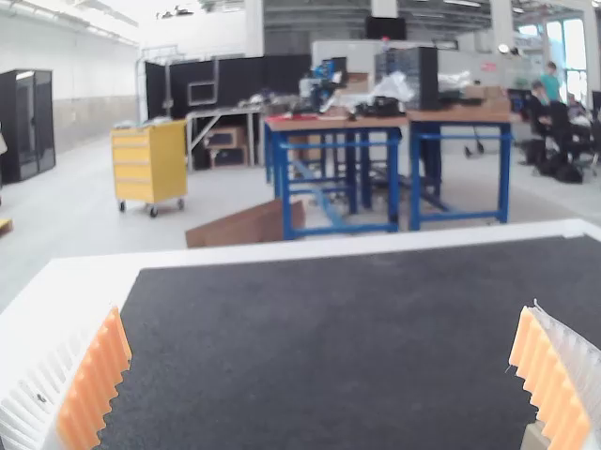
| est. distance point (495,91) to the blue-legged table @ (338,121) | 1.14 m. |
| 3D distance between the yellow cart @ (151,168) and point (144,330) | 4.25 m. |
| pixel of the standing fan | Standing fan not visible. |
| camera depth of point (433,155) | 4.58 m. |
